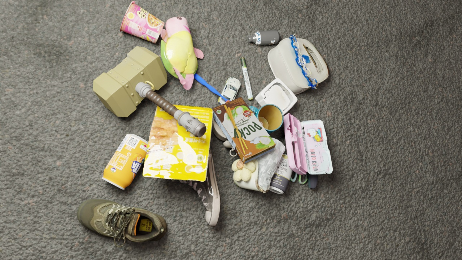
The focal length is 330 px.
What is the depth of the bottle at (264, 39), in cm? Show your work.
Endpoints: (248, 39), (279, 37)
Actual size ≈ 10.6 cm
Size in the image = √((279 − 248)² + (39 − 37)²) = 31 px
Depth = focal length × actual size / size in the image = 330 × 10.6 / 31 = 112.8 cm
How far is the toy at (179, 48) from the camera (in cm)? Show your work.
Endpoints: (163, 28), (191, 87)
Actual size ≈ 19.5 cm
Size in the image = √((191 − 163)² + (87 − 28)²) = 65 px
Depth = focal length × actual size / size in the image = 330 × 19.5 / 65 = 99.0 cm
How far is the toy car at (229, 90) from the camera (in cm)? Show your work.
Endpoints: (233, 77), (220, 104)
Actual size ≈ 9.6 cm
Size in the image = √((233 − 220)² + (104 − 77)²) = 30 px
Depth = focal length × actual size / size in the image = 330 × 9.6 / 30 = 105.6 cm
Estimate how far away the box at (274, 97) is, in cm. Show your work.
Endpoints: (264, 87), (288, 111)
Actual size ≈ 10.8 cm
Size in the image = √((288 − 264)² + (111 − 87)²) = 34 px
Depth = focal length × actual size / size in the image = 330 × 10.8 / 34 = 104.8 cm
